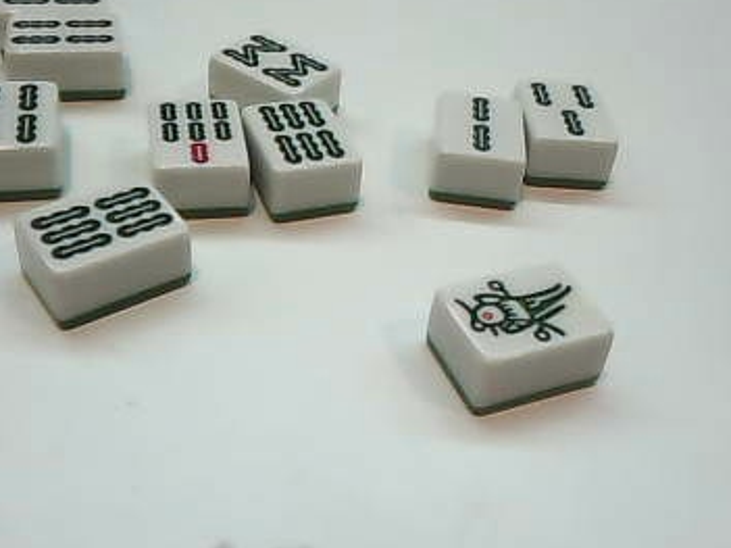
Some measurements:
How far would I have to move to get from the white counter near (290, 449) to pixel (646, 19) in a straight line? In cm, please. 32.8
